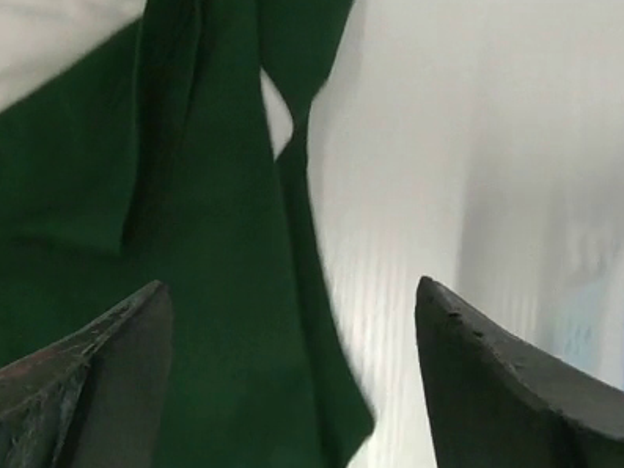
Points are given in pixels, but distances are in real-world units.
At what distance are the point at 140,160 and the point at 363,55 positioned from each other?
0.131m

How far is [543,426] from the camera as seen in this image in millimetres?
74

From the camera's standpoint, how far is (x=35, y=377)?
0.087 metres

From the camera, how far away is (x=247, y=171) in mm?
317

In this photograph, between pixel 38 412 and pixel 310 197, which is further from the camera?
pixel 310 197

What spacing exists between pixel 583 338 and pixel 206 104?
226mm

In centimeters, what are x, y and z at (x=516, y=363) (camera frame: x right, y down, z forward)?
(3.1, 2.0, 9.4)

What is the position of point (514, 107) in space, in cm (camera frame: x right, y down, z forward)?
(11.3, -7.1, 34.1)

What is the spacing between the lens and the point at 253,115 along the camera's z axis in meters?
0.317

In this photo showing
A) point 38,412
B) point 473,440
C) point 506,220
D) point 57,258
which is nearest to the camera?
point 38,412

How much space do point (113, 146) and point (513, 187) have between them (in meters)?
0.215

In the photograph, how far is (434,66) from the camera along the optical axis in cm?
33.4

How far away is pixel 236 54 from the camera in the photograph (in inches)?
12.45

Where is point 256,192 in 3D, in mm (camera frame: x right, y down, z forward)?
(-28, -22, 317)

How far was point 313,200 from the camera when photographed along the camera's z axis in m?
0.327

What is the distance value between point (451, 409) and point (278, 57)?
0.244 metres

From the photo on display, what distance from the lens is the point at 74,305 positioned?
307 mm

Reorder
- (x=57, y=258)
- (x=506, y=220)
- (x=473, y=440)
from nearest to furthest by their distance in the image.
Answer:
1. (x=473, y=440)
2. (x=57, y=258)
3. (x=506, y=220)

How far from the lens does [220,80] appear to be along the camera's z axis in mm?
315

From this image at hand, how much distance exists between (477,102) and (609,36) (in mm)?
90

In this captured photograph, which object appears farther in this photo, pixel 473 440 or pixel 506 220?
pixel 506 220

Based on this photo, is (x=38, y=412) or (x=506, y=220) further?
(x=506, y=220)

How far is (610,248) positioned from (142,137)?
0.870 ft
